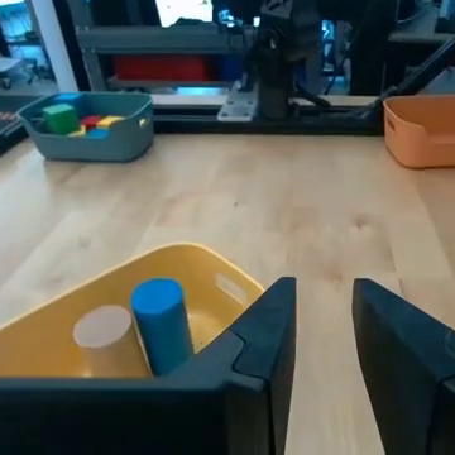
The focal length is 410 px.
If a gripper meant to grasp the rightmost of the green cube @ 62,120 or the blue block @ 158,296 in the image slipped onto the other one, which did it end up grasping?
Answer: The green cube
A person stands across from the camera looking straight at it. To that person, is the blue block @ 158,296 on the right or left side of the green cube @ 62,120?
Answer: Left
